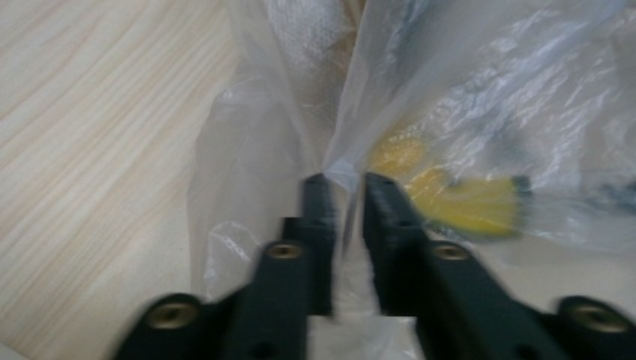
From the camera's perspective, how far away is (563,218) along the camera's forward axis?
7.12 inches

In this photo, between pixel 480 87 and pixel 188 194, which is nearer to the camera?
pixel 188 194

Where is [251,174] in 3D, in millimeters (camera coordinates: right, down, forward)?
(-37, -3, 179)

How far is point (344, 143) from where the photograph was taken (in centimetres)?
14.9

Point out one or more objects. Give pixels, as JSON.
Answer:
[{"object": "film", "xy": [345, 183]}]

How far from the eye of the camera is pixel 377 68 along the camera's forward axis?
0.163 m

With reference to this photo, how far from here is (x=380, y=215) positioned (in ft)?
0.279

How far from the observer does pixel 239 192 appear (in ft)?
0.573

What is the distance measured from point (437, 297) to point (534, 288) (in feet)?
0.461

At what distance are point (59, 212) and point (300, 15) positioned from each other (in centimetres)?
17.3

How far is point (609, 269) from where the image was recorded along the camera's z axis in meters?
0.172

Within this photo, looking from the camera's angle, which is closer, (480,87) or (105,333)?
(105,333)

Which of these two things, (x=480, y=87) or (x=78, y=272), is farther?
(x=480, y=87)

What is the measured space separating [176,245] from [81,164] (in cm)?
7.1

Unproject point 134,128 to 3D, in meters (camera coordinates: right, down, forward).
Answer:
(-0.105, -0.030, 0.185)

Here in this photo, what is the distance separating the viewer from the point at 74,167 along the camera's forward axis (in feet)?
0.569

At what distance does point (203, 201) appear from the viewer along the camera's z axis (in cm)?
17.2

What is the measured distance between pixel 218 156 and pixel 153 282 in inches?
2.82
